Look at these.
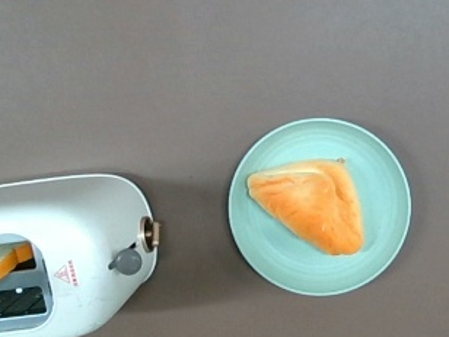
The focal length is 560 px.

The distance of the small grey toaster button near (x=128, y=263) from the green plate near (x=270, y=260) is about 18.1 cm.
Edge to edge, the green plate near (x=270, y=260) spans 20.3 cm.
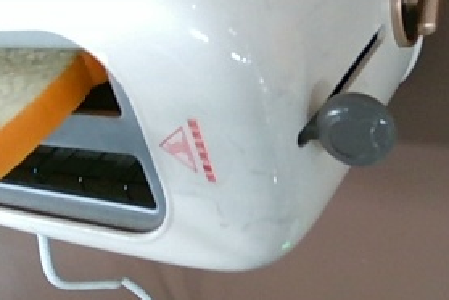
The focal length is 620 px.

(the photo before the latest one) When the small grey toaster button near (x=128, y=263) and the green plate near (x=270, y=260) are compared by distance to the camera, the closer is the small grey toaster button.
